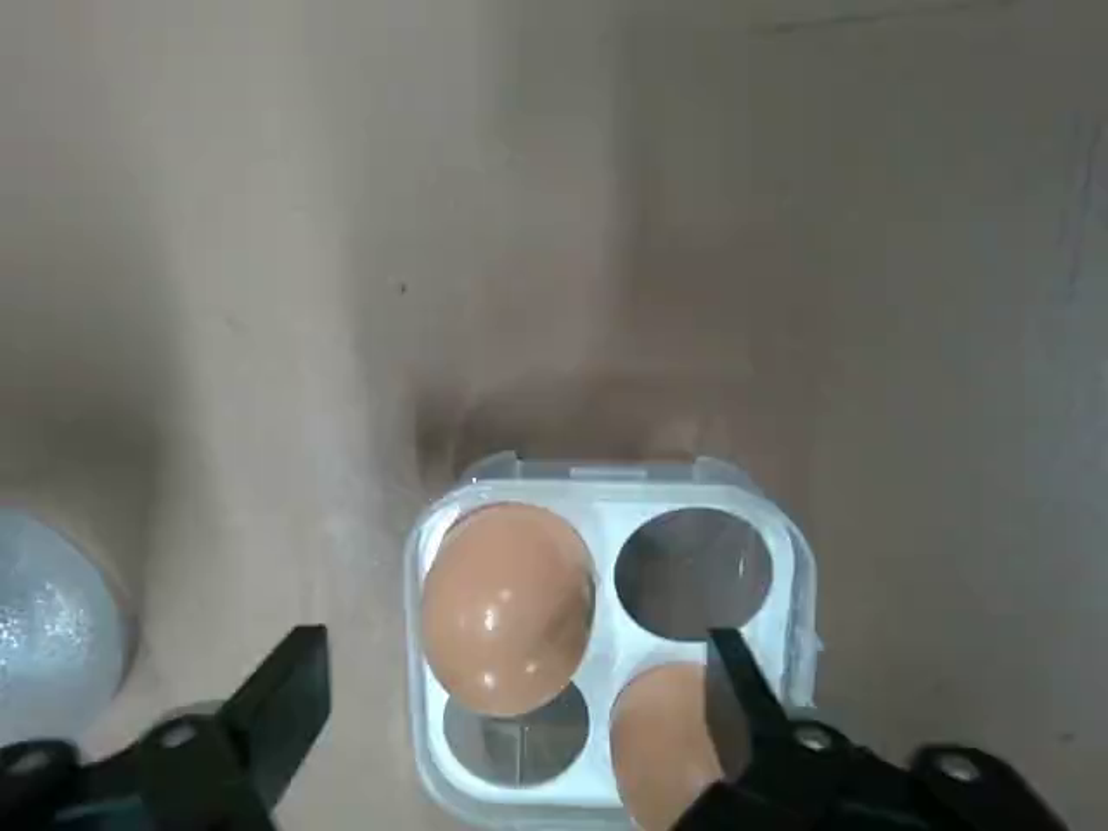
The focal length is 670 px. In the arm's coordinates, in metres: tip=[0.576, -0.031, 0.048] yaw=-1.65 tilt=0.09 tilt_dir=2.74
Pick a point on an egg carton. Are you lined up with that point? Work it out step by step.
Egg carton: at (528, 771)
Where the gripper would land: (521, 642)
Error right in the picture: about -0.001 m
Error up in the picture: about -0.053 m
Picture right, in the arm's axes = (cos(yaw), sin(yaw)) = (cos(-1.65), sin(-1.65)) = (-0.079, -0.997)
Picture up, in the arm's axes = (-sin(yaw), cos(yaw)) = (0.997, -0.079)
Move = error right * picture right + error up * picture up = -0.001 * (-0.079, -0.997) + (-0.053) * (0.997, -0.079) = (-0.053, 0.005) m
Target = tip + move = (0.576, -0.031) + (-0.053, 0.005) = (0.523, -0.026) m
Length of the move = sqrt((-0.053)^2 + 0.005^2) = 0.053 m
Lined up (within 0.02 m)? 0.053 >= 0.02, so no
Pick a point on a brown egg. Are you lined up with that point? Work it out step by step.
Brown egg: at (509, 596)
Where the gripper would land: (521, 642)
Error right in the picture: about -0.001 m
Error up in the picture: about 0.015 m
Picture right, in the arm's axes = (cos(yaw), sin(yaw)) = (cos(-1.65), sin(-1.65)) = (-0.079, -0.997)
Picture up, in the arm's axes = (-sin(yaw), cos(yaw)) = (0.997, -0.079)
Move = error right * picture right + error up * picture up = -0.001 * (-0.079, -0.997) + 0.015 * (0.997, -0.079) = (0.015, 0.000) m
Target = tip + move = (0.576, -0.031) + (0.015, 0.000) = (0.591, -0.031) m
Length of the move = sqrt(0.015^2 + 0.000^2) = 0.015 m
Lined up (within 0.02 m)? 0.015 < 0.02, so yes
